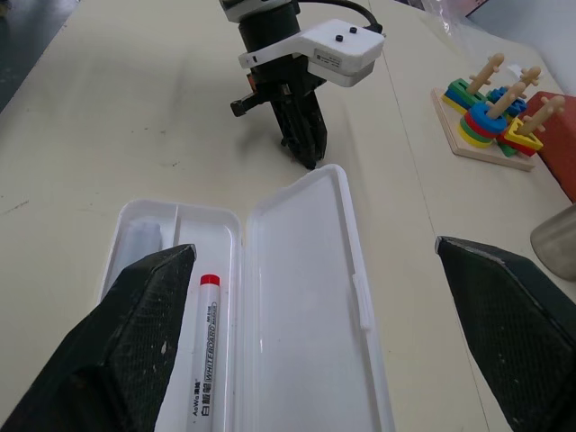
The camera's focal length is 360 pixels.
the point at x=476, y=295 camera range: 82mm
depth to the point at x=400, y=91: 491mm
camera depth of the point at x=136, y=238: 242mm
